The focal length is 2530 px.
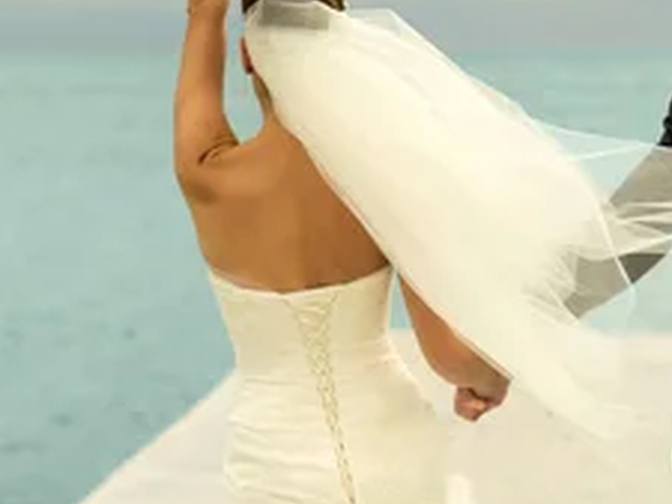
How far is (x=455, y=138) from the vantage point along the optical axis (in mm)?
4562

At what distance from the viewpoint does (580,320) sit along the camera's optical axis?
4.77 metres

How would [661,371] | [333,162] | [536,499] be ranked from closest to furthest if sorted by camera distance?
1. [333,162]
2. [536,499]
3. [661,371]

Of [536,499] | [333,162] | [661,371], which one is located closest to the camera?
[333,162]

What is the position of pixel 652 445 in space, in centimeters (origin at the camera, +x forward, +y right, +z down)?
(1108, 139, 85)

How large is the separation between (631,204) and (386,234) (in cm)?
81

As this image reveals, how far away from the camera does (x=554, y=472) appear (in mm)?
10539

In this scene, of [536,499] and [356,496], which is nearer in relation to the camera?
[356,496]

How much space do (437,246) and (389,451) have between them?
1.22ft

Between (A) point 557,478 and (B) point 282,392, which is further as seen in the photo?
(A) point 557,478

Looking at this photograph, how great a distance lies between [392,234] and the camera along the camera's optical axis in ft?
14.3

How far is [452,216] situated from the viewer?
4.43m

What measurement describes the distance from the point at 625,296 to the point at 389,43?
0.74 meters

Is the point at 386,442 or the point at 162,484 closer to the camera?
the point at 386,442

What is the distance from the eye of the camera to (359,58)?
4.48 m

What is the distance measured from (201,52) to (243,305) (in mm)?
446

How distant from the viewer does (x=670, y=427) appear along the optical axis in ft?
37.9

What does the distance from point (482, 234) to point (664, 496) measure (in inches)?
221

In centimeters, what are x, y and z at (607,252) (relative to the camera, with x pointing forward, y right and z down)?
(489, 53, 0)

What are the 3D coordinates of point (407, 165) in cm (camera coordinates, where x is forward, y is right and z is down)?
(439, 12, -15)

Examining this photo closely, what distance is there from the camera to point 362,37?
4.53 meters

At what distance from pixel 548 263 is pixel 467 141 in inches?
11.2

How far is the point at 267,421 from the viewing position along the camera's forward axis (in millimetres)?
4432
